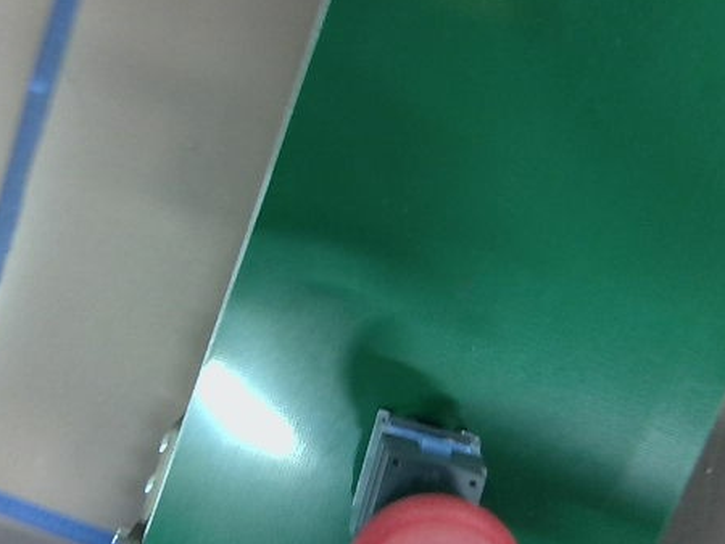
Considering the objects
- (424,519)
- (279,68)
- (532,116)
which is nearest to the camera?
(424,519)

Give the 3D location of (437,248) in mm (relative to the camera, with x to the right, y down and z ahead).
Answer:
(22, -7, 219)

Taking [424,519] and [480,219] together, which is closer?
[424,519]

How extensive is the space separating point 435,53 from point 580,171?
53mm

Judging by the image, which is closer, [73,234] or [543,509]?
[543,509]

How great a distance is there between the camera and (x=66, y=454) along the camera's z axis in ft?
0.987

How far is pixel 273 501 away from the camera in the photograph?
0.227 metres

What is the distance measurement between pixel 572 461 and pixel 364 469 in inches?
2.47

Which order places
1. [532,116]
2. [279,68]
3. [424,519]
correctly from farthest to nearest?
[279,68] > [532,116] > [424,519]

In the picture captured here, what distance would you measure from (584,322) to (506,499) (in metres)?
0.059

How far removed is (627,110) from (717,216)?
0.040 metres

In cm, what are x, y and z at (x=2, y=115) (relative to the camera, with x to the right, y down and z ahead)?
(-13.9, -6.0, 28.7)

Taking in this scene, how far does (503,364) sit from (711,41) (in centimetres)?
10.7

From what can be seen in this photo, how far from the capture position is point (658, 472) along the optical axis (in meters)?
0.223

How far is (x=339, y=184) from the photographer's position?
0.217 m

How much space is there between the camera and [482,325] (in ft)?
0.725

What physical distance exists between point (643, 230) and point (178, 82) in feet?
0.578

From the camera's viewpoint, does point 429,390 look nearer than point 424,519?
No

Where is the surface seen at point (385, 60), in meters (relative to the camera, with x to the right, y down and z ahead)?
(0.007, -0.060, 0.213)

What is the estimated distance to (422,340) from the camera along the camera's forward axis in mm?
222

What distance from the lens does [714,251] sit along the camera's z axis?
0.217 m

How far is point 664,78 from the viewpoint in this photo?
213 mm

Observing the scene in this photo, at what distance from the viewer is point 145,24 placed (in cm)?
28.3
